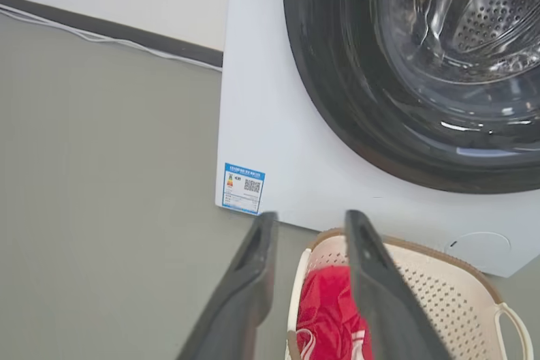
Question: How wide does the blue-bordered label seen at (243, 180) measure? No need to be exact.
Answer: 8 centimeters

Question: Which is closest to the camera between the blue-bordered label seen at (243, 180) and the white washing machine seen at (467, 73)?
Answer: The white washing machine

